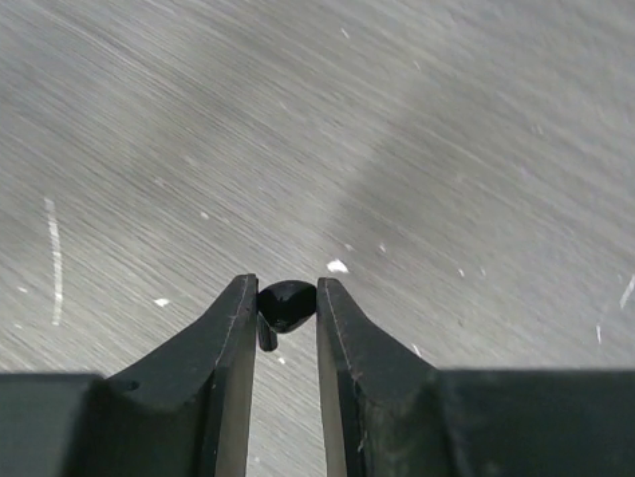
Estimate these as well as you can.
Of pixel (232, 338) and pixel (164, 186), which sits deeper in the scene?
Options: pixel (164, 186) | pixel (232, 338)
pixel (164, 186)
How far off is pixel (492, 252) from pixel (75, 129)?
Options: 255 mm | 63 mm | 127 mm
255 mm
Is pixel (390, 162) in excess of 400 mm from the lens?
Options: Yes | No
No
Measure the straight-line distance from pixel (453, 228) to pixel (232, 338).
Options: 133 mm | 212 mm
212 mm
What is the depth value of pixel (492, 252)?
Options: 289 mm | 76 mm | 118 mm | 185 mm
289 mm
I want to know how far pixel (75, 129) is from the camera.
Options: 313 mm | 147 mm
313 mm
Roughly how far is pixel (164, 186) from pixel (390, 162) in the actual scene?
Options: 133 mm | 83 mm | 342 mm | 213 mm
133 mm
